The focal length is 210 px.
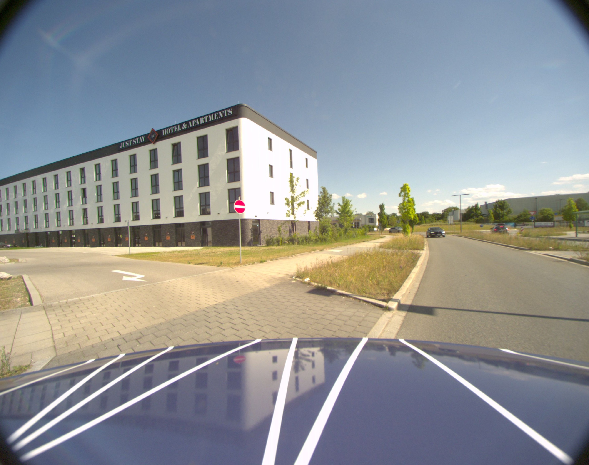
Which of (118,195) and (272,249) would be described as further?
(118,195)

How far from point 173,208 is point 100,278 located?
18.9 m

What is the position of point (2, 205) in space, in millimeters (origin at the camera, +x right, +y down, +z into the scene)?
(-64032, -6362, 45231)

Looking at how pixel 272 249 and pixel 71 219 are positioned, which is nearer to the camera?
pixel 272 249

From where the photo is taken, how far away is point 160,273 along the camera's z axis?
27.3 feet

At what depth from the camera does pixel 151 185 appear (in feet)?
81.1

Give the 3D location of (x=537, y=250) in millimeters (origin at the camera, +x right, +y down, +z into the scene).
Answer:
(12893, 846, 11050)

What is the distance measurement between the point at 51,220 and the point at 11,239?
728 inches

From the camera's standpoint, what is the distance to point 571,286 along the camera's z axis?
17.3 ft

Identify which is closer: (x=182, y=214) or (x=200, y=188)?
(x=200, y=188)

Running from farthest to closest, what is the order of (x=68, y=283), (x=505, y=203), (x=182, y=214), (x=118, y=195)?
(x=505, y=203) → (x=118, y=195) → (x=182, y=214) → (x=68, y=283)

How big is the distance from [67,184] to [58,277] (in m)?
38.1

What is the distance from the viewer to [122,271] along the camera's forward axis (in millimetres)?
9708

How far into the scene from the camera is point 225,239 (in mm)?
22134

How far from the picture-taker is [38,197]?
3801 centimetres

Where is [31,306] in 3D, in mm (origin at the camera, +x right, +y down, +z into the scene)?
(-5804, 1571, 4553)

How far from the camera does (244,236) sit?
69.6 feet

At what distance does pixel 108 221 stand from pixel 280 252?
3126cm

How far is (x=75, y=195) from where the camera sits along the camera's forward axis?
33285 millimetres

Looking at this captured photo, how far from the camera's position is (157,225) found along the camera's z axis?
24.6 meters

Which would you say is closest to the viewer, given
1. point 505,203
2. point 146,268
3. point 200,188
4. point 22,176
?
point 146,268

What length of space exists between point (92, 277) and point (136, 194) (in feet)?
80.5

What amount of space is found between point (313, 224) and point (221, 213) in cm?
1507
